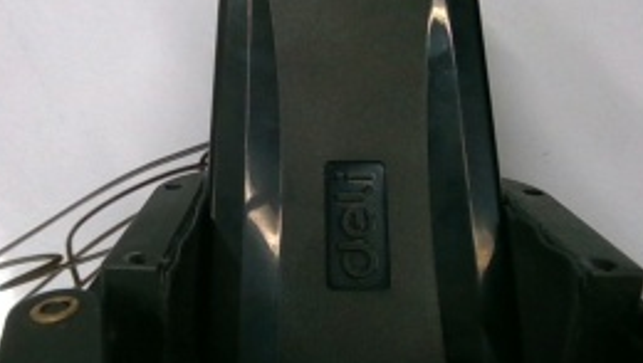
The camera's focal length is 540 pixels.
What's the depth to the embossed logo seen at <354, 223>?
It's 80 mm away.
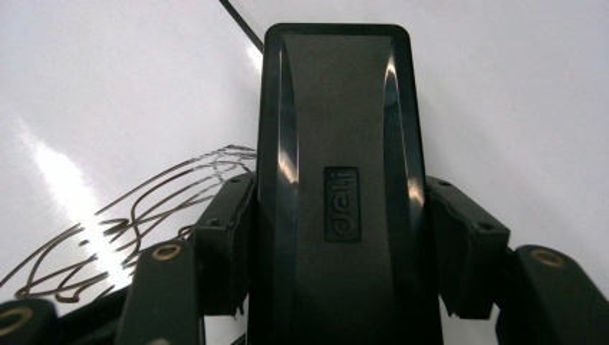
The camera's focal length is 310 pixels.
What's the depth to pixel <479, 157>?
It's 130 mm away.
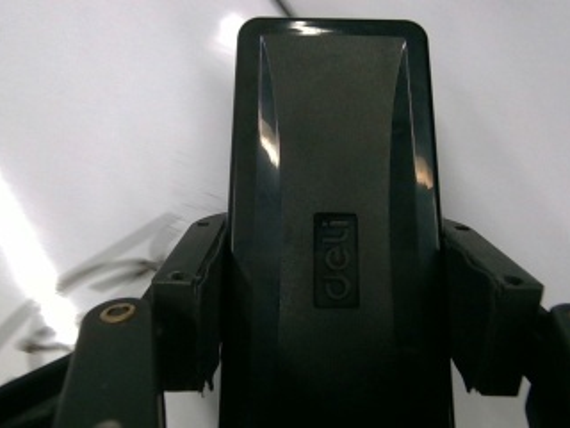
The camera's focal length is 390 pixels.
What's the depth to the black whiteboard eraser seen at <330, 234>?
It's 78 mm away.
